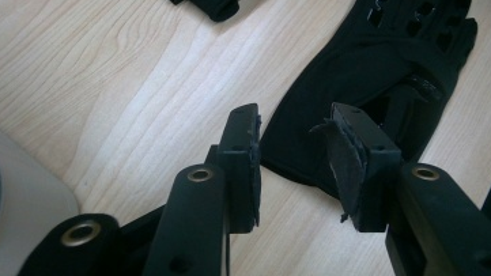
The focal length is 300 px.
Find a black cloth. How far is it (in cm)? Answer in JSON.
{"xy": [384, 70], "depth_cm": 21.1}
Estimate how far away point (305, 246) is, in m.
0.184
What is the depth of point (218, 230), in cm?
5.6
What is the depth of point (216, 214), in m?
0.060
